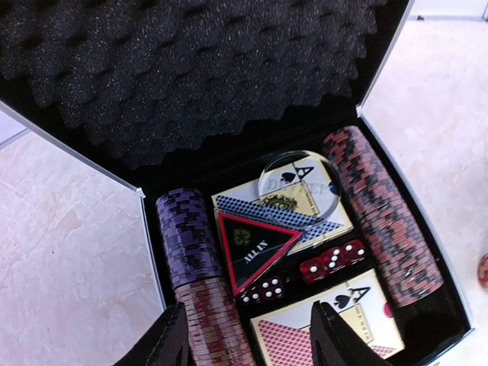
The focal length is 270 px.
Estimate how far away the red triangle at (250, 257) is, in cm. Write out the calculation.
True size ≈ 4.7 cm
Edges: (243, 289), (260, 222)
Size in the image = √((260 - 243)² + (289 - 222)²) = 69 px
Distance = focal length · true size / size in the image = 270 · 4.7 / 69 = 18.4 cm
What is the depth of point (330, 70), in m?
0.175
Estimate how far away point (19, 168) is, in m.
0.311
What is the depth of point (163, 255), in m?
0.187
